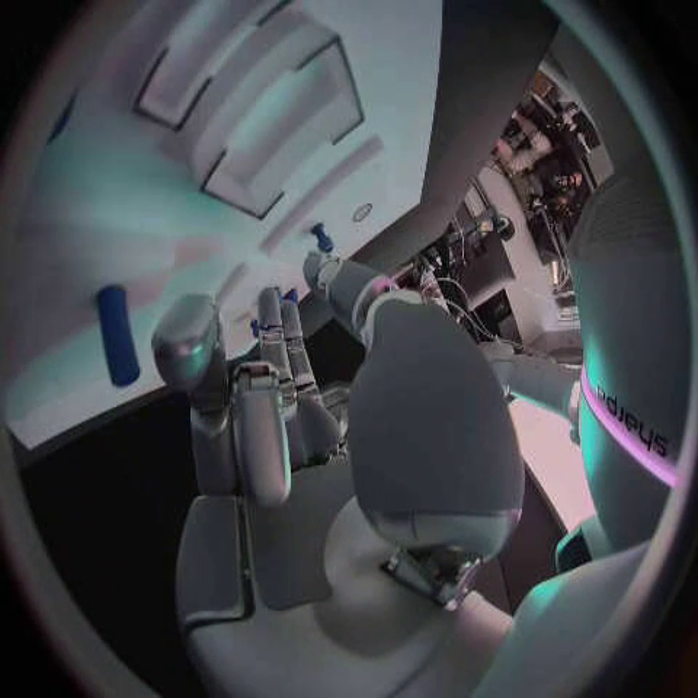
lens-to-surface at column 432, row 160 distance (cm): 16
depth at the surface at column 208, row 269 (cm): 11
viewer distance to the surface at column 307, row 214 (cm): 13
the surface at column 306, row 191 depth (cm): 11
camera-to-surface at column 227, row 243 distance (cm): 11
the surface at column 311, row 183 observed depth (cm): 11
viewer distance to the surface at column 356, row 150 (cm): 10
